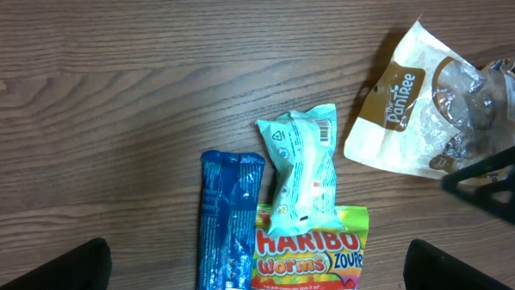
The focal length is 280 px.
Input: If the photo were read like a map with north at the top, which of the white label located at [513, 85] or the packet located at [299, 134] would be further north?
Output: the white label
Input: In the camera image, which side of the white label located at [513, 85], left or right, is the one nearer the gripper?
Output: left
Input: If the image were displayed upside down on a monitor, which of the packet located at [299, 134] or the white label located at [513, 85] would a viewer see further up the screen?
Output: the packet
